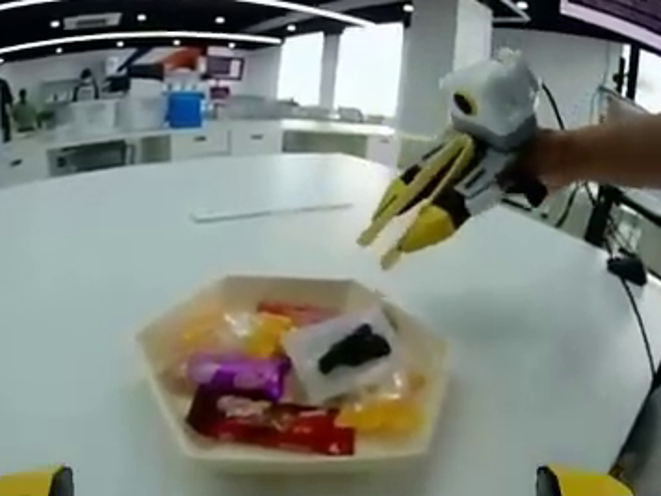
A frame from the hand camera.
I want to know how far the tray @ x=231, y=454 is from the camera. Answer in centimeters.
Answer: Somewhere near 18.2 cm.
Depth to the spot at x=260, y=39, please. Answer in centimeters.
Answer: Around 610.8 cm.
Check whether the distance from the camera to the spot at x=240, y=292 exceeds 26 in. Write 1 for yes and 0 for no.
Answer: 0
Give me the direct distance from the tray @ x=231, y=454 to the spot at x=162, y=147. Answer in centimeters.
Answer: Close to 259.4 cm.
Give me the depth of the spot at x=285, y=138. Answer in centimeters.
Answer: 310.7 cm or so.
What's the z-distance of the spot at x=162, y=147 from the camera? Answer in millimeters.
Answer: It's about 2410 mm away.
